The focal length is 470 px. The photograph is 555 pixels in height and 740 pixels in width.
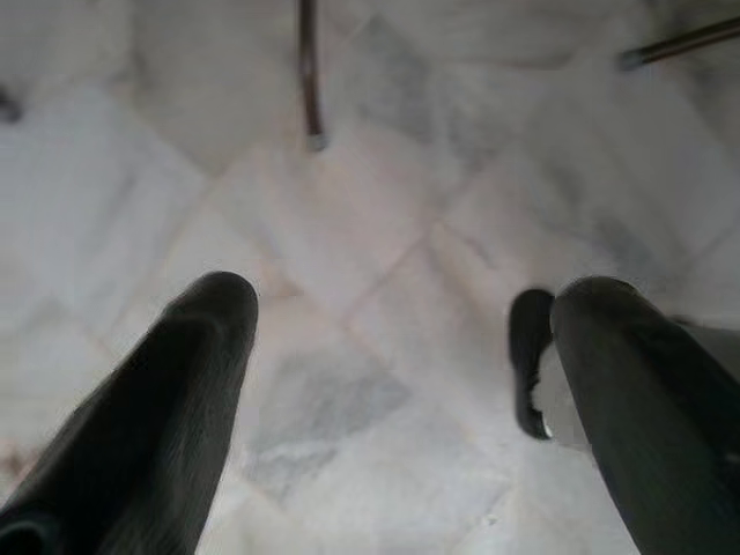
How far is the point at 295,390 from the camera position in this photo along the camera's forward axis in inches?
24.23

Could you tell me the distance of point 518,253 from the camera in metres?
0.611

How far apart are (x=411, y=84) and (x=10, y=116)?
1.808 feet

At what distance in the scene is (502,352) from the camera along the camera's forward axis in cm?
60.7

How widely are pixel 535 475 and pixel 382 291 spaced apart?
307mm

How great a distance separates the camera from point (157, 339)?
7.4 centimetres

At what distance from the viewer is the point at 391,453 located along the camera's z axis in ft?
1.998

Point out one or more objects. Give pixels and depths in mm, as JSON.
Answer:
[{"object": "pale marble floor tiles", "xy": [348, 266], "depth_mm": 618}]

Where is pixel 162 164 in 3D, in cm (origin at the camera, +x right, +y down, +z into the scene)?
(-28.7, -15.0, 62.8)

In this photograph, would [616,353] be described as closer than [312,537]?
Yes

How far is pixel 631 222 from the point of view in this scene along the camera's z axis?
60.8 cm

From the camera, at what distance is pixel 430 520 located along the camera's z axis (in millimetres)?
604

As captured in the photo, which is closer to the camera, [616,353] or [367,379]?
[616,353]

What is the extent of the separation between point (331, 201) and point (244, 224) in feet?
0.390

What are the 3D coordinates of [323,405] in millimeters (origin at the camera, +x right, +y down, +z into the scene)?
(-69, 168, 612)

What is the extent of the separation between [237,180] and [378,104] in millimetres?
212

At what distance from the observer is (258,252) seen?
0.621 m
